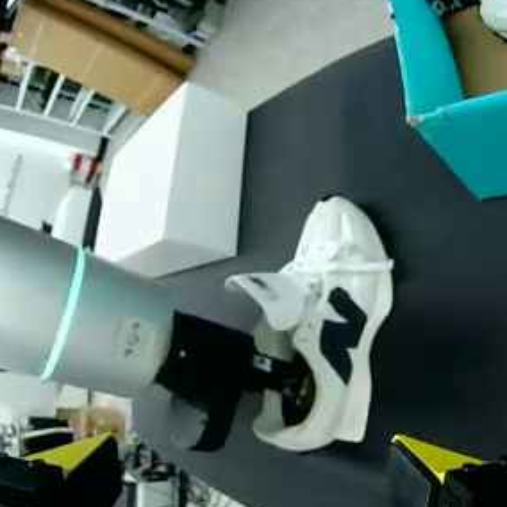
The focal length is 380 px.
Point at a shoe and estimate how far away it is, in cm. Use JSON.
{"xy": [327, 306], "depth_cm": 37.5}
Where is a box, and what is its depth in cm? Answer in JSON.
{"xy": [49, 34], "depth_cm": 226.7}
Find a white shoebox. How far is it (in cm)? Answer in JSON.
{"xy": [172, 195], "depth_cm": 55.3}
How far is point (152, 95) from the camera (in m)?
3.116
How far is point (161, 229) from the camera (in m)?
0.548
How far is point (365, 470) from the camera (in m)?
0.390
